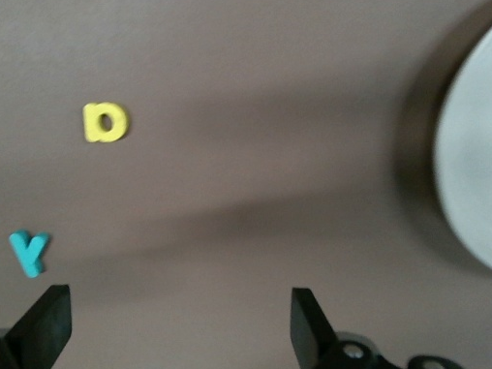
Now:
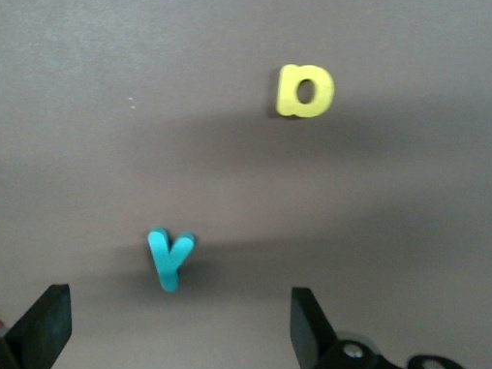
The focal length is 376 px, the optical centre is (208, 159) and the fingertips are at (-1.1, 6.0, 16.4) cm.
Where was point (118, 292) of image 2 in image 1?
out of view
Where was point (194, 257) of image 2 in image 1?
[49, 250]
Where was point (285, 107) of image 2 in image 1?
[91, 135]
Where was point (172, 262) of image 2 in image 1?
[30, 256]
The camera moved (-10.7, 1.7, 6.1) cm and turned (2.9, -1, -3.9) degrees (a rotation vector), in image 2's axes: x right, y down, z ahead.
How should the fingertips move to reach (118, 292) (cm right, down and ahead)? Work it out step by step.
Same point in image 1: out of view, so can't triangulate
Estimated depth ~ 21.0 cm
Right of the camera = (x - centre x) * depth / focal length = (118 - 208) * 21.0 / 376 = -5.0 cm
Down from the camera = (y - centre y) * depth / focal length = (292 - 159) * 21.0 / 376 = 7.4 cm
From the fingertips = (right, down, depth) - fingertips = (-5.0, 7.4, 21.0) - (-1.1, 6.0, 16.4) = (-3.9, 1.4, 4.6) cm
Between the fingers? no
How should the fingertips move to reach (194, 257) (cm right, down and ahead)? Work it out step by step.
Same point in image 1: (49, 250)
Lens distortion: small
Without the rotation = (49, 250) rotated by (-2.9, 1, 3.9) degrees = (48, 259)
Shift in x = 48 - 194 = -146 px
Pixels from centre = 48 - 208 = -160 px
Depth = (focal length * move right - pixels from centre * move ahead) / shift = (376 * (-10.7) - (-160) * 6.1) / (-146) = (-4023.2 - (-976)) / (-146) = -3047.2 / (-146) = 20.9 cm
Right of the camera = (x - centre x) * depth / focal length = (194 - 208) * 20.9 / 376 = -0.8 cm
Down from the camera = (y - centre y) * depth / focal length = (257 - 159) * 20.9 / 376 = 5.4 cm
From the fingertips = (right, down, depth) - fingertips = (-0.8, 5.4, 20.9) - (-1.1, 6.0, 16.4) = (0.3, -0.6, 4.5) cm
Between the fingers? no
